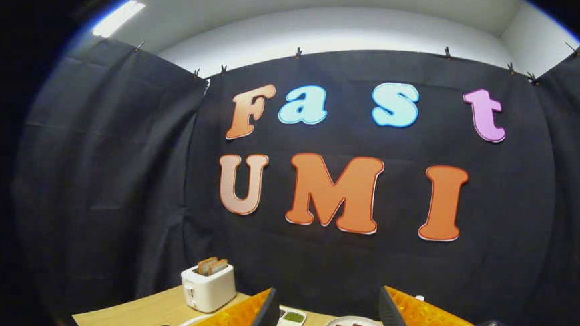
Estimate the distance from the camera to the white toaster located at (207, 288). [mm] 530 millimetres
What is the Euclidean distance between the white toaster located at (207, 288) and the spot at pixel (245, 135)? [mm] 753 millimetres
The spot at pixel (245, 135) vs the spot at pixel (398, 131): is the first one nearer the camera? nope
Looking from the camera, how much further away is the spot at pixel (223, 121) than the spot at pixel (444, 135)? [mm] 475 millimetres
